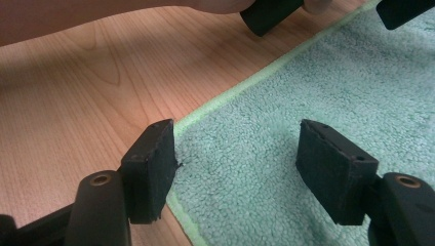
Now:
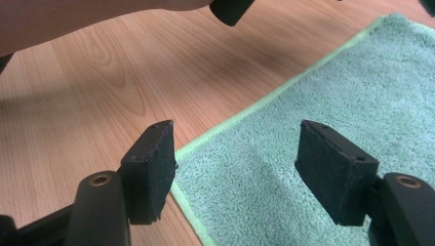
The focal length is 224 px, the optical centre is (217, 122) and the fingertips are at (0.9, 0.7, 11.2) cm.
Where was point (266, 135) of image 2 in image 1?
[270, 112]
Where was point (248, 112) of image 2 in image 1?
[249, 84]
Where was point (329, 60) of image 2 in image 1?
[344, 25]
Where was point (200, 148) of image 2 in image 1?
[189, 128]
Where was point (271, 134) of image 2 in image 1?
[276, 111]
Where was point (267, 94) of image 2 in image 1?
[270, 64]
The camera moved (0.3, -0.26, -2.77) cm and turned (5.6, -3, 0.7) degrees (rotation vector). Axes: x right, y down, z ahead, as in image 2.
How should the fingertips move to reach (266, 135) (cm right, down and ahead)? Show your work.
Same point in image 1: (270, 112)
Lens distortion: small
With the camera's turn undone = (270, 112) rotated by (-5.6, 3, -0.7) degrees = (283, 133)
Shift in x = 283 - 266 = 17 px
Pixels from centre = 283 - 217 = 66 px
Depth = (focal length * move right - pixels from centre * move ahead) / shift = (224 * 0.3 - 66 * (-2.77)) / 17 = (67.2 - (-182.82)) / 17 = 250.02 / 17 = 14.7 cm
Right of the camera = (x - centre x) * depth / focal length = (266 - 217) * 14.7 / 224 = 3.2 cm
Down from the camera = (y - centre y) * depth / focal length = (135 - 122) * 14.7 / 224 = 0.9 cm
Offset = (right, down, depth) - fingertips = (3.2, 0.9, 14.7) - (0.9, 0.7, 11.2) = (2.3, 0.2, 3.5) cm
If I closed now, would that point be between the fingertips? no
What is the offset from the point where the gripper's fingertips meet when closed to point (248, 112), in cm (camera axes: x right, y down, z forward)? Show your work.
Same point in image 1: (249, 84)
Lens distortion: small
With the camera's turn undone = (249, 84) rotated by (-5.6, 3, -0.7) degrees = (260, 106)
Shift in x = 260 - 248 = 12 px
Pixels from centre = 260 - 217 = 43 px
Depth = (focal length * move right - pixels from centre * move ahead) / shift = (224 * 0.3 - 43 * (-2.77)) / 12 = (67.2 - (-119.11)) / 12 = 186.31 / 12 = 15.5 cm
Right of the camera = (x - centre x) * depth / focal length = (248 - 217) * 15.5 / 224 = 2.1 cm
Down from the camera = (y - centre y) * depth / focal length = (112 - 122) * 15.5 / 224 = -0.7 cm
Offset = (right, down, depth) - fingertips = (2.1, -0.7, 15.5) - (0.9, 0.7, 11.2) = (1.2, -1.4, 4.3) cm
If I closed now, would that point be between the fingertips? no
